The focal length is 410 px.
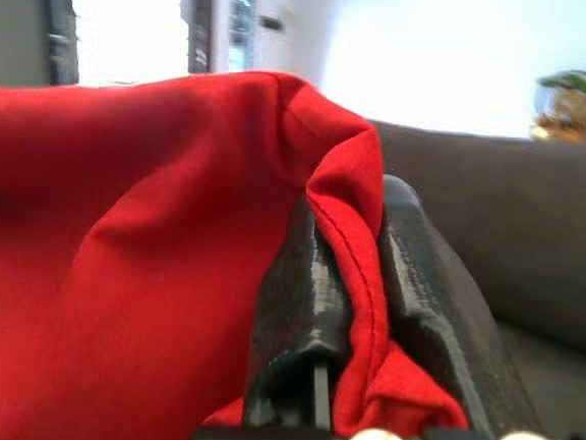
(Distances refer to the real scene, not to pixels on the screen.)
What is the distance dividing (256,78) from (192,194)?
0.091 ft

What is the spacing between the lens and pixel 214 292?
0.290 feet

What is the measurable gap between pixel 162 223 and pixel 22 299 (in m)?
0.041

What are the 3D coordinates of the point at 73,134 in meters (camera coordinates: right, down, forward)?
(-0.049, -0.019, 0.090)

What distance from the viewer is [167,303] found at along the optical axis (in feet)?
0.285

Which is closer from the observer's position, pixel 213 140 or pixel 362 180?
pixel 362 180

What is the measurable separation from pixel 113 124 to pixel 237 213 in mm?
33

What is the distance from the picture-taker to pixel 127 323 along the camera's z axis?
8.5 centimetres

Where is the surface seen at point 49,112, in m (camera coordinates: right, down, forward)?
(-0.054, -0.024, 0.090)

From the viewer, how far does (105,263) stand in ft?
0.298

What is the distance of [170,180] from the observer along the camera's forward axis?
0.089 meters

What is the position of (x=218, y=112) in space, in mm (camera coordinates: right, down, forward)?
(-15, -22, 84)

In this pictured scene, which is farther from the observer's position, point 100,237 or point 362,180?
point 100,237

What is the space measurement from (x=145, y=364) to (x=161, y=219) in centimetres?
3.0

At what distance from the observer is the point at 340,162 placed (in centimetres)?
6.5

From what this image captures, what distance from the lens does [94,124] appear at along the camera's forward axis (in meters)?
0.089

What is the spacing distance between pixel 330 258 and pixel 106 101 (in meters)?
0.063

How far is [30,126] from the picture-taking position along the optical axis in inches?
3.56

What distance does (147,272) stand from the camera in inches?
3.52

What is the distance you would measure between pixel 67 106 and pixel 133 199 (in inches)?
0.99
